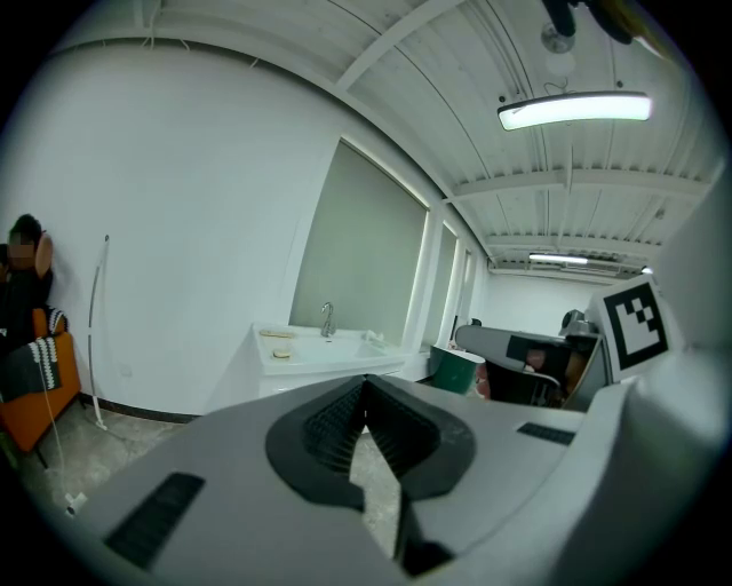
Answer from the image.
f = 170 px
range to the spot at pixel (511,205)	1.91 meters
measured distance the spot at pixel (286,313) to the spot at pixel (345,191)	1.14 meters
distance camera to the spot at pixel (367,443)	1.09 meters
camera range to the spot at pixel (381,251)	1.76 meters
